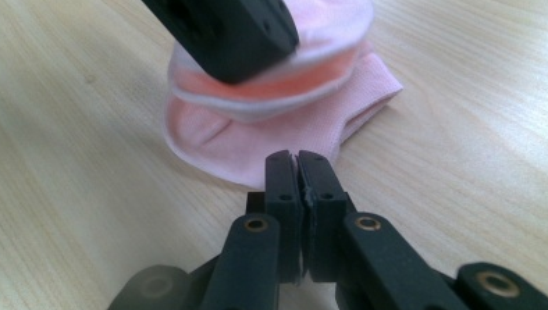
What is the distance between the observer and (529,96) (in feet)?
0.464

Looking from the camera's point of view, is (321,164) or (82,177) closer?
(321,164)

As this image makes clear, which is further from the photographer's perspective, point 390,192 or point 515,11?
point 515,11

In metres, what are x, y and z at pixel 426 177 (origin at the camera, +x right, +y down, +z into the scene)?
(0.060, 0.009, 0.119)

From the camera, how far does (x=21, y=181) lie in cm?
11.9

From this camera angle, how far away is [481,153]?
12.5 cm

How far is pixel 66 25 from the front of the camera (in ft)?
0.572

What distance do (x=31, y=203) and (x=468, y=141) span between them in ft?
0.584

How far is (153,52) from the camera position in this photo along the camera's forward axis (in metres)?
0.161

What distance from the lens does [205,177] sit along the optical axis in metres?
0.120

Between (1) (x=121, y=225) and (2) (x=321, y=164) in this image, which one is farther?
(1) (x=121, y=225)

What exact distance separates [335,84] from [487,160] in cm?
6.9

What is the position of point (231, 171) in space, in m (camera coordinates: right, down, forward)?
(-0.016, 0.006, 0.111)

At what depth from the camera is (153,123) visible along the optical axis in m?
0.134

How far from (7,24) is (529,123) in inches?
11.00

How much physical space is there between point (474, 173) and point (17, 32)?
0.246 m

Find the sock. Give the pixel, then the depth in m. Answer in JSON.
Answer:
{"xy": [252, 143], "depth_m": 0.113}

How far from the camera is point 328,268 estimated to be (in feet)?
0.236
